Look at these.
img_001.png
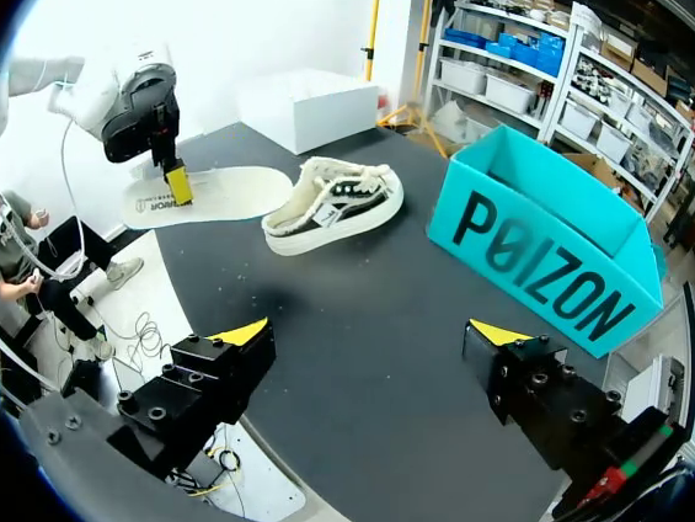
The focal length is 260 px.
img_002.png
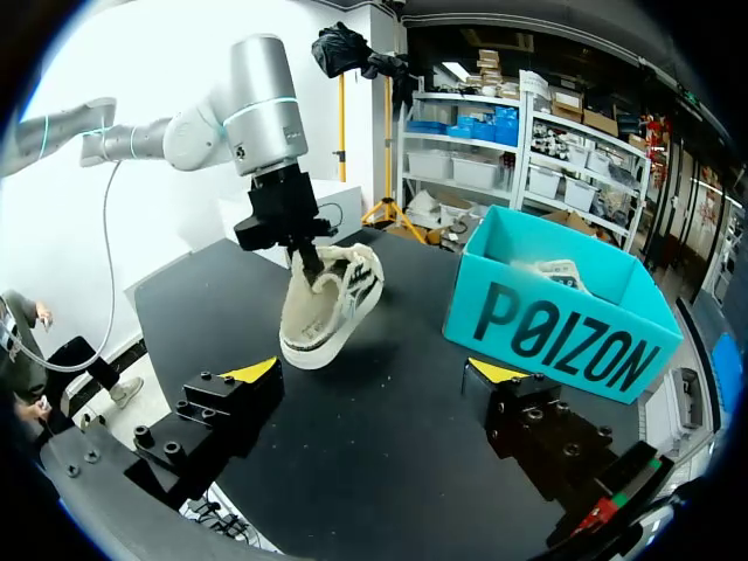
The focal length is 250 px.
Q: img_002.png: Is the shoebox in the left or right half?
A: right
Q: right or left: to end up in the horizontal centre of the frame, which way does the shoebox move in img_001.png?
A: left
